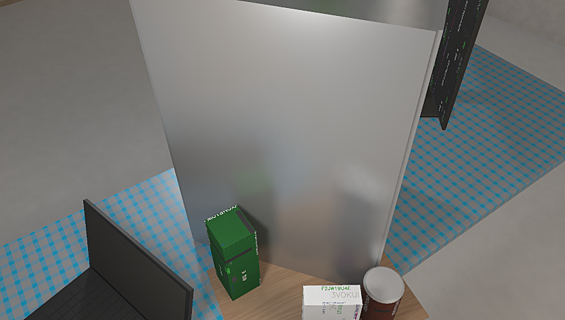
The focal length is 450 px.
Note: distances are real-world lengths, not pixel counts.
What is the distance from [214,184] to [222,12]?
0.355 m

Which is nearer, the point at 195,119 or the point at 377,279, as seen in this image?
the point at 195,119

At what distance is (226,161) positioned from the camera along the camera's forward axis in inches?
30.56

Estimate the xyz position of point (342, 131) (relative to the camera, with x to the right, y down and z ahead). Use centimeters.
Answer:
(8.5, -4.0, 64.1)

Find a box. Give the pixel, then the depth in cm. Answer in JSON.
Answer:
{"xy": [234, 251], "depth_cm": 79.9}

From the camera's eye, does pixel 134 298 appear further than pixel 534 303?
No

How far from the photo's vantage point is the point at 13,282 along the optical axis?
949 millimetres

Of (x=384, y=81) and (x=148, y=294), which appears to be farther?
(x=148, y=294)

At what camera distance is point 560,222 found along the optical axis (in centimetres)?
193.9

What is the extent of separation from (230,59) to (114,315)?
1.891 ft

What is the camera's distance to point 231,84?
25.52 inches

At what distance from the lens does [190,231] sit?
3.391 ft

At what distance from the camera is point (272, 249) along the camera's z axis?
92.7cm

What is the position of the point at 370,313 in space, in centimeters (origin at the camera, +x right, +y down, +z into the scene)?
(16.3, 28.5, 83.7)

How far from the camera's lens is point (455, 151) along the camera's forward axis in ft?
3.950

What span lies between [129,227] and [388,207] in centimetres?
62.0

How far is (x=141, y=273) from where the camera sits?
2.668 ft

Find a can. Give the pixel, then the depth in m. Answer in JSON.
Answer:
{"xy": [381, 293], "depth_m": 0.801}

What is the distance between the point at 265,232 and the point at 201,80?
356mm
